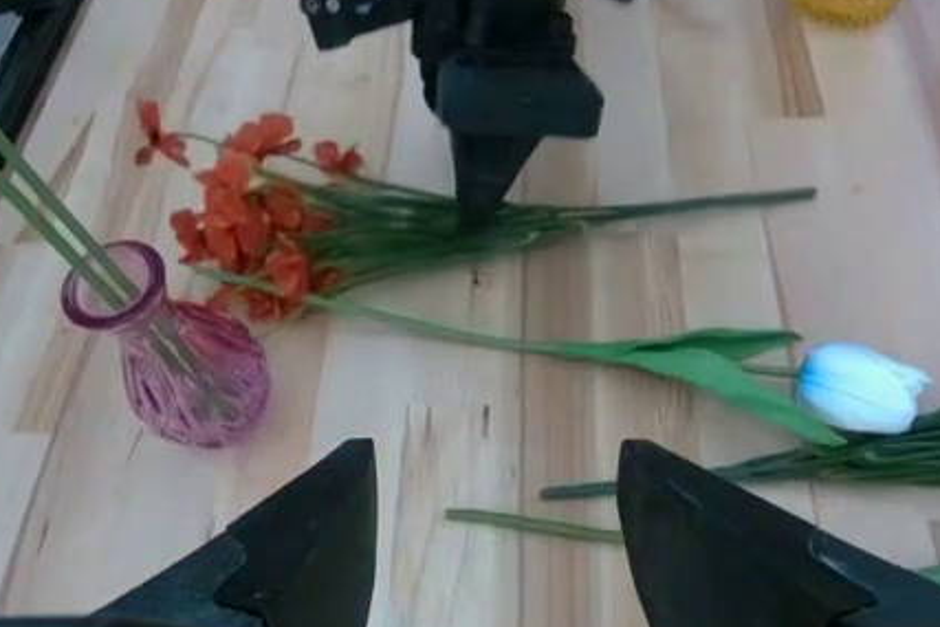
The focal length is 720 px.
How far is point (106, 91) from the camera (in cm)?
46.6
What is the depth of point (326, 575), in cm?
7.6
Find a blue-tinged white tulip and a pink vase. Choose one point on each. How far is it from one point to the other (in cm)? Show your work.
Blue-tinged white tulip: at (857, 388), depth ≈ 28.7 cm
Pink vase: at (197, 403), depth ≈ 29.4 cm
Gap across the image ≈ 26.9 cm
Depth gap = 29.4 - 28.7 = 0.7 cm
Total distance = √(gap across the image² + depth gap²) = √(26.9² + 0.7²) = 26.9 cm
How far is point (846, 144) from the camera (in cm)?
38.2
